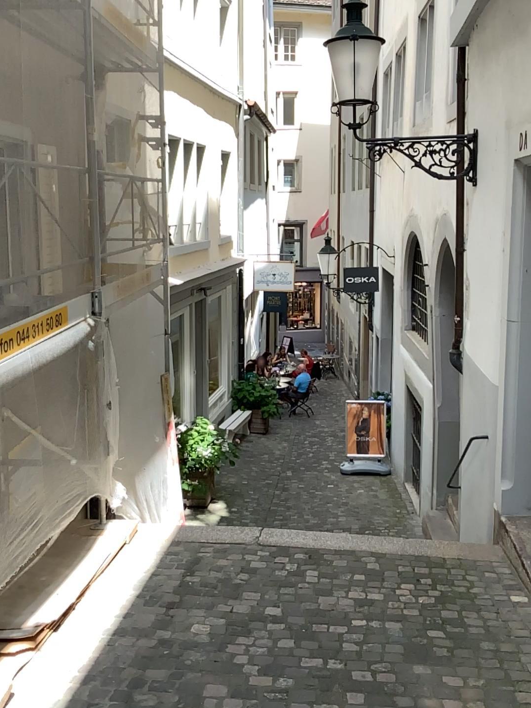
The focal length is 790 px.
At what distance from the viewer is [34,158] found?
4057 millimetres

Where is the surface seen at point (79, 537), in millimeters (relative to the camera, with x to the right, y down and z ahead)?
(-1093, 1078, 4729)

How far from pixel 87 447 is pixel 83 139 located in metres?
1.89

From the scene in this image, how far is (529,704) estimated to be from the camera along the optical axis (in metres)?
3.22

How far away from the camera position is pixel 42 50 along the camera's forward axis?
4102 millimetres

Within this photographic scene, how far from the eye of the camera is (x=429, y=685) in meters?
3.36

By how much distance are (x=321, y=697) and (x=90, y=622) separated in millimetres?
1314

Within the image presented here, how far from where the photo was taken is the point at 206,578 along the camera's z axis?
15.5 feet

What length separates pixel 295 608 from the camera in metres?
4.25

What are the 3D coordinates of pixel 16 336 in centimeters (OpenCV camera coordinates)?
(-123, -9, 396)

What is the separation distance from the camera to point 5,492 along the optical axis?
3.66 m

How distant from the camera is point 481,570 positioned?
4830mm

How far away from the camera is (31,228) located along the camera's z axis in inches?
159

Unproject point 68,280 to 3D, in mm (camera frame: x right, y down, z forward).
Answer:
(-1169, -436, 4724)
